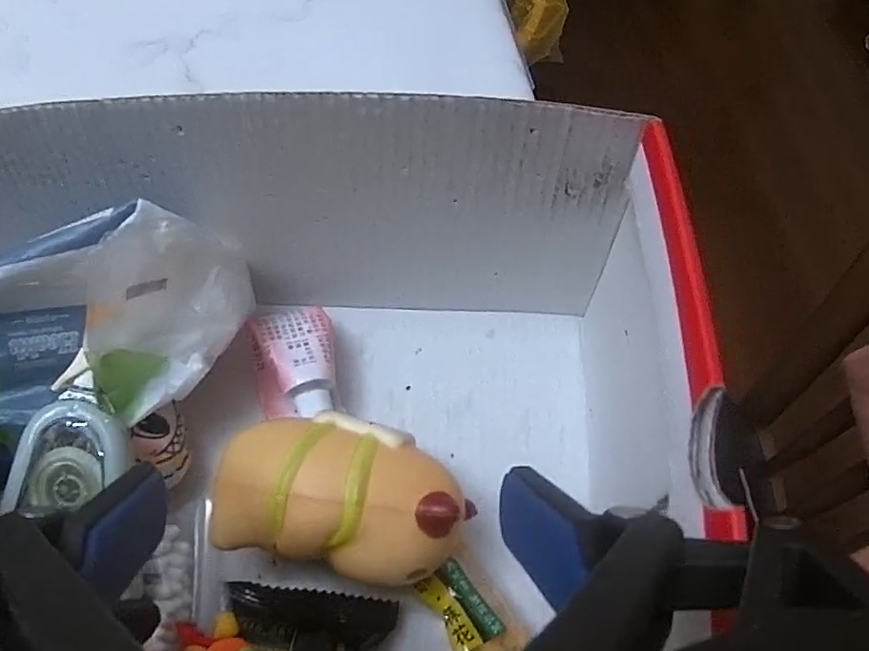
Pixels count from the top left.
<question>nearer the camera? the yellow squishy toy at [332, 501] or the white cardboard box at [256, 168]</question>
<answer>The yellow squishy toy</answer>
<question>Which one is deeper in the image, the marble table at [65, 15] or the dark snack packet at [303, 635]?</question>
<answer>The marble table</answer>
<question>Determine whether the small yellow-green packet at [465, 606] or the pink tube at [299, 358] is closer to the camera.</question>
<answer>The small yellow-green packet</answer>
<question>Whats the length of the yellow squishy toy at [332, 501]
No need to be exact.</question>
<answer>0.07 meters</answer>
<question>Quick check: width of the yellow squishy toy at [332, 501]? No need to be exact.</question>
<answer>0.04 meters</answer>
